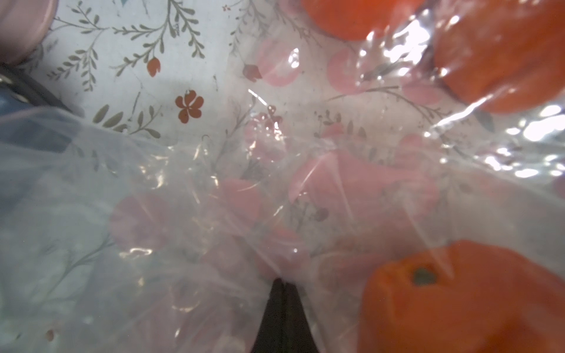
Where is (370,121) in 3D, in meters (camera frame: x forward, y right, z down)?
(0.106, 0.047, -0.027)

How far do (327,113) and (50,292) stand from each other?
167mm

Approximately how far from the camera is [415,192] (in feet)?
0.331

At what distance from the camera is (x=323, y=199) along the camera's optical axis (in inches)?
4.03

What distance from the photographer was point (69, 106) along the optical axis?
0.368 feet

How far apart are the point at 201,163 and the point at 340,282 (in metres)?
0.091

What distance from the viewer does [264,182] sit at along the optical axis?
0.104 m

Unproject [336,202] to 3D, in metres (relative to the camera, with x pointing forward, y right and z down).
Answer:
(0.102, 0.028, 0.013)

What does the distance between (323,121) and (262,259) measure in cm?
7.4

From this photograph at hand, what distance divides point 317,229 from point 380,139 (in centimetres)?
5.5

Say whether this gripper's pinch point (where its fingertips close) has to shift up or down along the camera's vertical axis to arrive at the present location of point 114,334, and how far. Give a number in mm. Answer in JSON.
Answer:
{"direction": "down", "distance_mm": 23}

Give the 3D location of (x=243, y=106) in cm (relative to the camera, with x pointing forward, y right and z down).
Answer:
(10.9, -2.1, -3.6)

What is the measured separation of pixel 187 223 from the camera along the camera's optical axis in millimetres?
103

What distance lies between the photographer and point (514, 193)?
0.099 metres

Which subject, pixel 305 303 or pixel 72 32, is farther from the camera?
pixel 72 32

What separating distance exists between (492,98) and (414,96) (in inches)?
1.43

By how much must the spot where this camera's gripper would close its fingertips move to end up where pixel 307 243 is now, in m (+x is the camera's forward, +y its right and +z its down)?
(0.005, 0.013, -0.019)

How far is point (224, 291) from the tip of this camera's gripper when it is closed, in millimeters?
29

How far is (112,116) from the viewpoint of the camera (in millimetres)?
111

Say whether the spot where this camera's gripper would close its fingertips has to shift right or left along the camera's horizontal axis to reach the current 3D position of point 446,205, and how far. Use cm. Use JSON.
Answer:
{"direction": "right", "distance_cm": 8.2}

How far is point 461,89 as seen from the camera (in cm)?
10.3

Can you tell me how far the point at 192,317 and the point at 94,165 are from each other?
0.302ft

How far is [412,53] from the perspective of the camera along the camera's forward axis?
108mm
